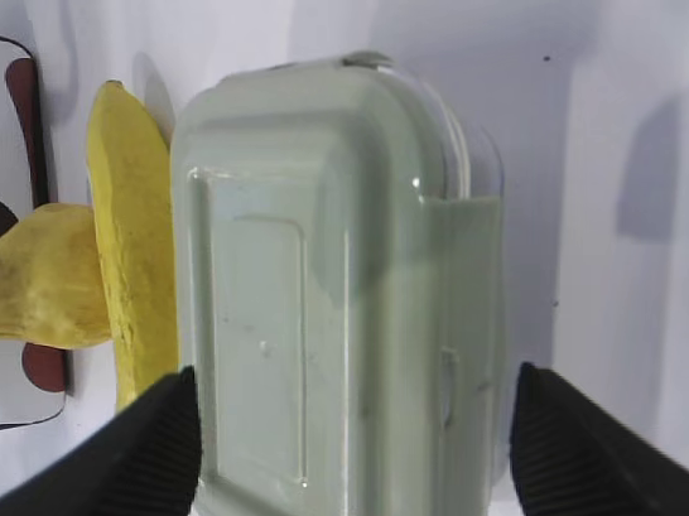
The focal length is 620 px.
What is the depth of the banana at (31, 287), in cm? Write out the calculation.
Real size ≈ 6.1 cm
Edge pixels: (31, 215), (31, 341)
Size in the image = 341 - 215 = 126 px
Distance = focal length * real size / size in the image = 620 * 6.1 / 126 = 30.0 cm
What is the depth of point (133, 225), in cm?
27.0
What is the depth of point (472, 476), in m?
0.149
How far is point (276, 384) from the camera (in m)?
0.166
